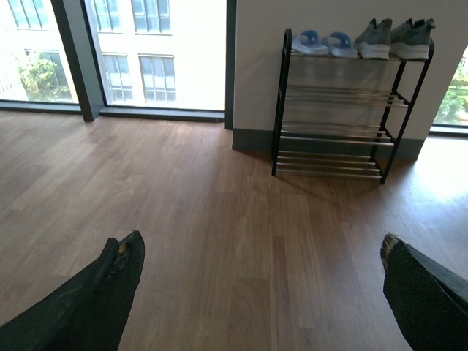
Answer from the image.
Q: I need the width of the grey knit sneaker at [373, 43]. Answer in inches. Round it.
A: 4 in.
